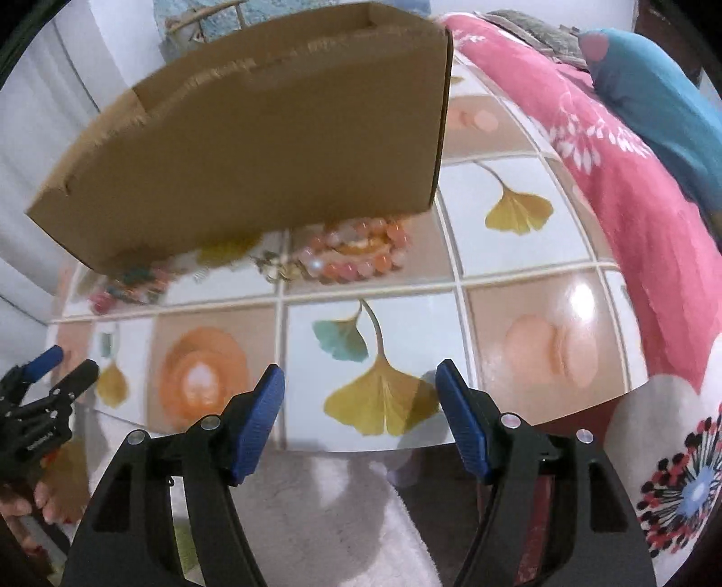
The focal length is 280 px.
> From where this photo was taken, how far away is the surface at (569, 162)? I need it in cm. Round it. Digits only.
18
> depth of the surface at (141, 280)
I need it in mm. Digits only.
169
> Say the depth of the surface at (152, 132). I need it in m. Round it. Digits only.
0.08
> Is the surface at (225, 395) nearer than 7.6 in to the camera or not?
yes
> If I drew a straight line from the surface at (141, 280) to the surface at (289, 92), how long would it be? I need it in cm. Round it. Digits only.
18
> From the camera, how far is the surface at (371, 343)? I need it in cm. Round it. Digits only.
13
